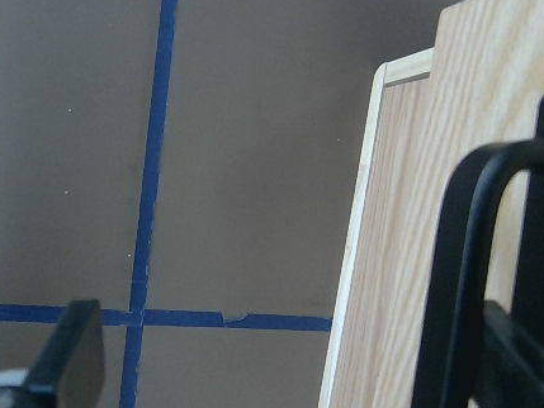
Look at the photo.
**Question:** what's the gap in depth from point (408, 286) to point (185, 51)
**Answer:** 0.066 m.

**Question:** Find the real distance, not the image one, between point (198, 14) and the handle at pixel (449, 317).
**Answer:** 0.278 m.

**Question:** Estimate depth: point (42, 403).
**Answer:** 0.106 m.

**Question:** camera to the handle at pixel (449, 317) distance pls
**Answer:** 0.137 m.

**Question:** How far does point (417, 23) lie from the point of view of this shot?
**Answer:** 0.402 m.

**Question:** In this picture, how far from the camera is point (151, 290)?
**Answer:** 0.366 m.

